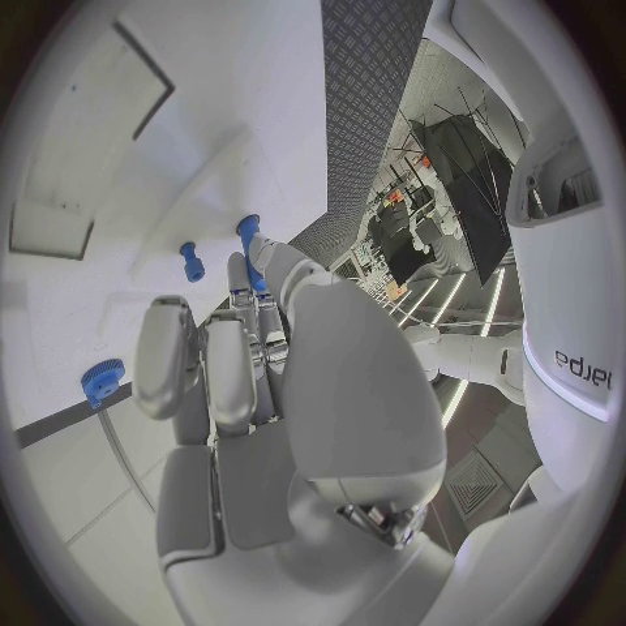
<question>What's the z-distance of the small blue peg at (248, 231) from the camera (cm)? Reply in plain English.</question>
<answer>Maybe 12.2 centimeters.</answer>
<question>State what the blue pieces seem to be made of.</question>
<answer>Plastic</answer>
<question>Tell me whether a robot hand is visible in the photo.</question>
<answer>Yes, a robot hand is visible.</answer>
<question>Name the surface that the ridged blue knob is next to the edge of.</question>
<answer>The white tabletop</answer>
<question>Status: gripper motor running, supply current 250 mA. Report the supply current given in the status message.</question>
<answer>250 mA</answer>
